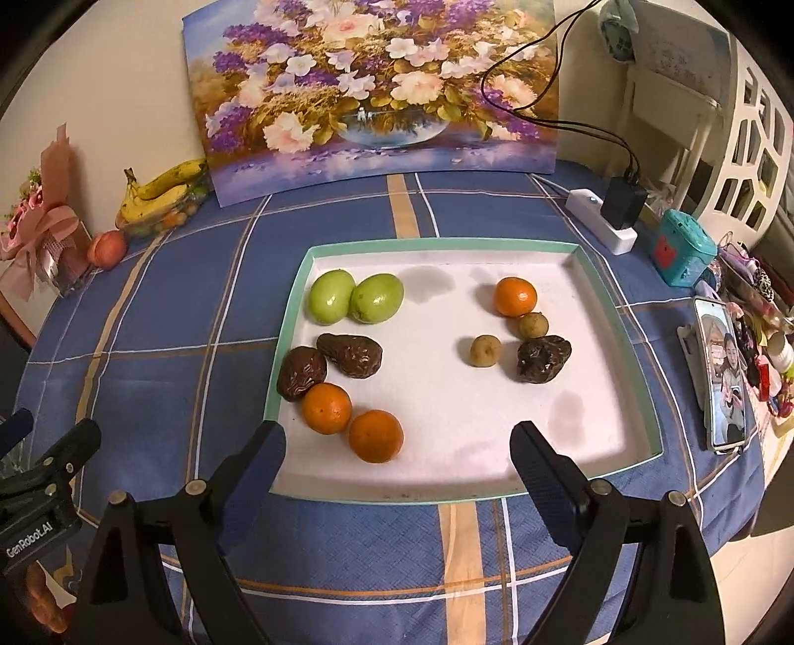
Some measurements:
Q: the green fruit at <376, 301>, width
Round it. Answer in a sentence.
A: I'd put it at 4 cm.
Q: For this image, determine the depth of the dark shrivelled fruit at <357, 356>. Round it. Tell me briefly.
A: About 22 cm.
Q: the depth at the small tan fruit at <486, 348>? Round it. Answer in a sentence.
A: The depth is 22 cm.
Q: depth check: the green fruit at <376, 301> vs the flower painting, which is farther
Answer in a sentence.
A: The flower painting is farther.
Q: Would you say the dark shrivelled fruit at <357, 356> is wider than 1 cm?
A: Yes.
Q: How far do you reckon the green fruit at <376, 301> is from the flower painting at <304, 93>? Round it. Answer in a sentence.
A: They're about 36 cm apart.
